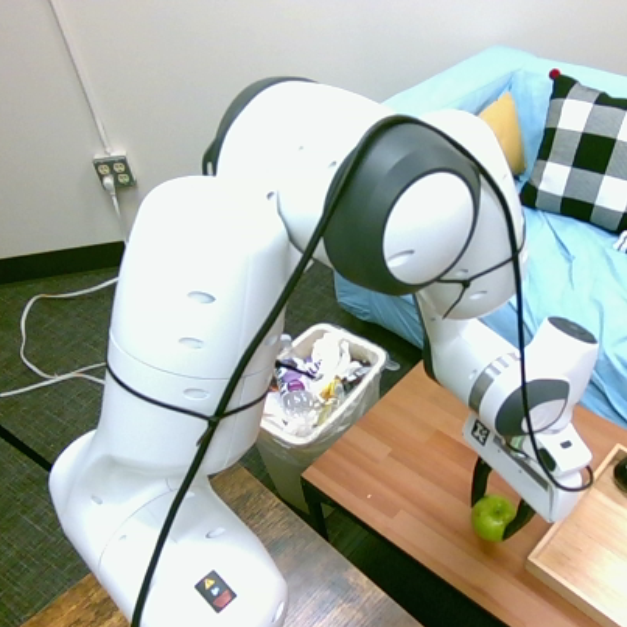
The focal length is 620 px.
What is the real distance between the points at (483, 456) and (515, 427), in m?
0.22
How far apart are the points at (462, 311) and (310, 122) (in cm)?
22.8
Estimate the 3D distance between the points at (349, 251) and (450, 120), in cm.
16.4
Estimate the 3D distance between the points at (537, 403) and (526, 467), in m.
0.18
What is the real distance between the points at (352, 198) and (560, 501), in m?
0.58
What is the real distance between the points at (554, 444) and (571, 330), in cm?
15.5
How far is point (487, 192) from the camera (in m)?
0.47
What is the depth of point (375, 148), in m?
0.36
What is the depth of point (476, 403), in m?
0.74
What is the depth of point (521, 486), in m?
0.86
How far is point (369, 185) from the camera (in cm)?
35.3
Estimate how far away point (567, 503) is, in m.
0.82
